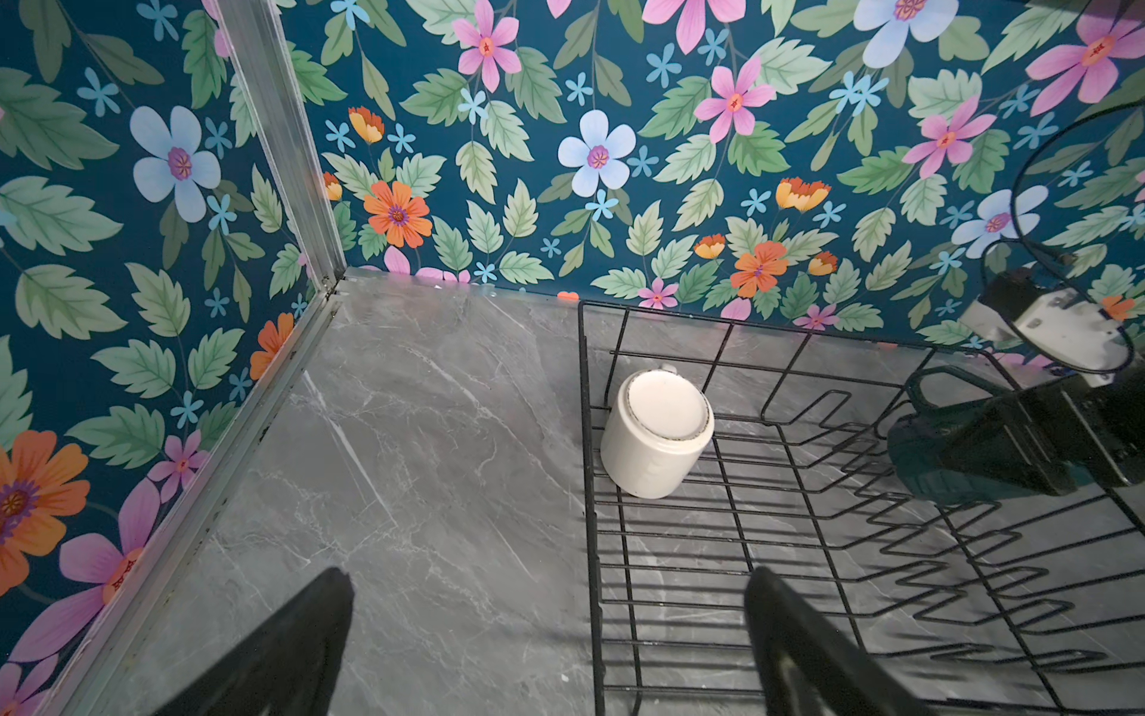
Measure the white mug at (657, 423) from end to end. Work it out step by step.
True size ≈ 10.8 cm
Edge pixels: (619, 485), (685, 379)
Size in the image = sqrt((685 - 619)^2 + (485 - 379)^2) = 125 px
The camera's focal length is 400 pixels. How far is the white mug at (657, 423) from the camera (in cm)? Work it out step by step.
Distance from the camera = focal length * true size / size in the image = 400 * 10.8 / 125 = 34.6 cm
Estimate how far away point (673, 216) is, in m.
0.510
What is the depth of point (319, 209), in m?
0.510
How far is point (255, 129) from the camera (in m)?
0.428
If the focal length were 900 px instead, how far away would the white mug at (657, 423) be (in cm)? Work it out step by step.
Distance from the camera = focal length * true size / size in the image = 900 * 10.8 / 125 = 77.8 cm
